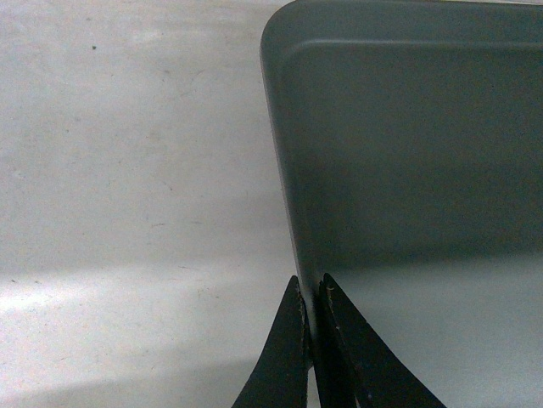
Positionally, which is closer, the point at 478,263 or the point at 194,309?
the point at 478,263

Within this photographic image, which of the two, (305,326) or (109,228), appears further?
(109,228)

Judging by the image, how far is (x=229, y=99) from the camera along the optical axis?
216 mm

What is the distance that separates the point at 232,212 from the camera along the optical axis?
170 millimetres

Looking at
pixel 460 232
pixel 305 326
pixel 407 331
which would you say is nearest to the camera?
pixel 305 326

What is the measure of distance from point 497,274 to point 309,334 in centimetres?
7.4

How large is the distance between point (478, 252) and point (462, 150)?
0.151ft

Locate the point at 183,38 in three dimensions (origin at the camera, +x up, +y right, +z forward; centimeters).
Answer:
(12.0, -6.6, 24.0)

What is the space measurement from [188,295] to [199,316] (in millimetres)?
10

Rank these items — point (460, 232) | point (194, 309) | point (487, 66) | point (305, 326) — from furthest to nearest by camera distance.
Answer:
point (487, 66) → point (194, 309) → point (460, 232) → point (305, 326)

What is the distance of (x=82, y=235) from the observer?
15.6 centimetres

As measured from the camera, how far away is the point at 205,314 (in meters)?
0.142

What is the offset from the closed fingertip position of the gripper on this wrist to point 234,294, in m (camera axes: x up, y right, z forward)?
(-0.014, -0.027, 0.047)

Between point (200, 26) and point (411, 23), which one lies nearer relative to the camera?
point (411, 23)

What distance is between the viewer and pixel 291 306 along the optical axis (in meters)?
0.082

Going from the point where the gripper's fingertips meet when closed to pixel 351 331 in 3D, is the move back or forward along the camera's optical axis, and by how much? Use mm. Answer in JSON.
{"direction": "back", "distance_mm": 26}

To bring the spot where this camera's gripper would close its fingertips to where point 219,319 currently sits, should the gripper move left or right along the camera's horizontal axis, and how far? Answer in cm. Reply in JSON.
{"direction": "left", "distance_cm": 3.3}

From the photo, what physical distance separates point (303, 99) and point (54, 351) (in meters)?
0.137

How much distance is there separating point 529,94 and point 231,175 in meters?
0.151

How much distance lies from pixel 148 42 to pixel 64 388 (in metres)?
0.211

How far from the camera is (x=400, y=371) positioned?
6.5 cm

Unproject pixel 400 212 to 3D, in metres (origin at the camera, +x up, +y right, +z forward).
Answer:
(-0.001, 0.044, 0.122)

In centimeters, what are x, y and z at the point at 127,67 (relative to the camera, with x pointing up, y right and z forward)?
(9.0, -9.5, 21.8)

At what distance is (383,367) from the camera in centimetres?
6.5

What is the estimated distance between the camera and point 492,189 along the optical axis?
133mm

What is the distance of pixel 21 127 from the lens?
18.3 cm

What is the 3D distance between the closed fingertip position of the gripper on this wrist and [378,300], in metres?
0.023
